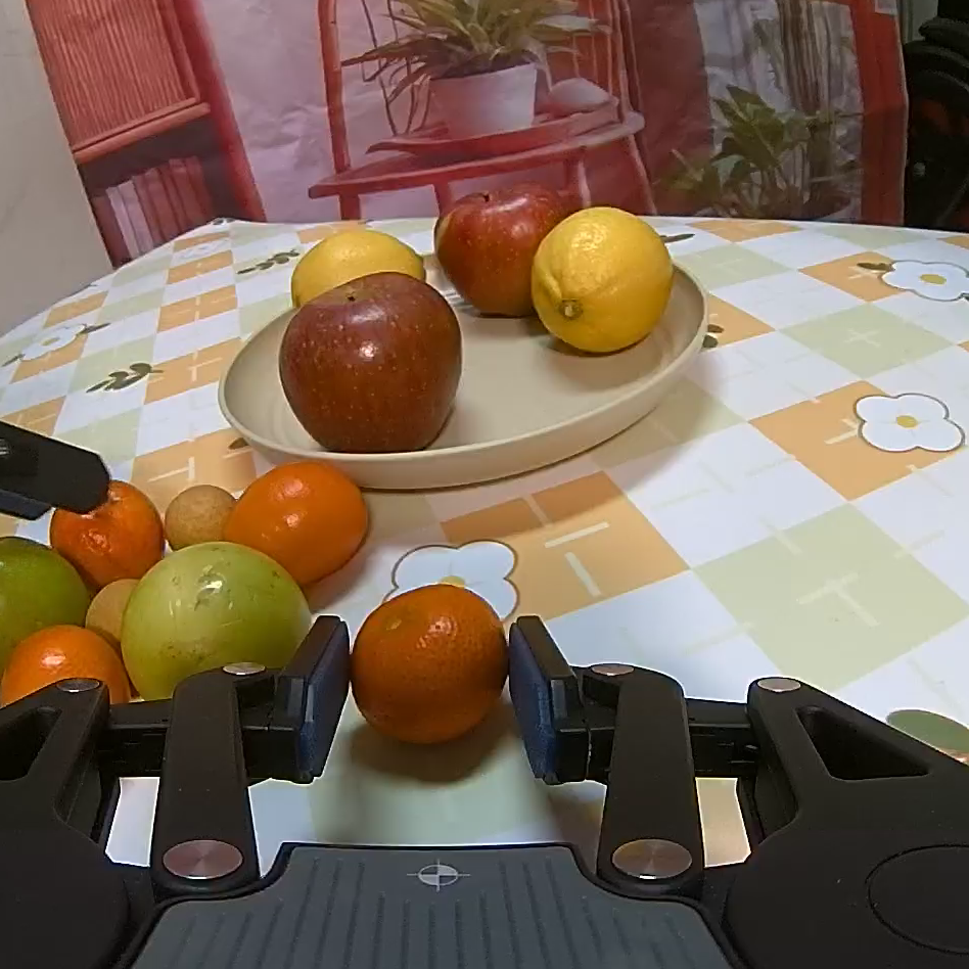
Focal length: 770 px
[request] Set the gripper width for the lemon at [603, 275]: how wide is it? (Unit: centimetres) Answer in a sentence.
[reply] I'd put it at 5.3cm.
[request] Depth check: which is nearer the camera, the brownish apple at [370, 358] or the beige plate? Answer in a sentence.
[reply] That would be the brownish apple.
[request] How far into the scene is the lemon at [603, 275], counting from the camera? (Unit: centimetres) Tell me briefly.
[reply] 26.8cm, roughly.
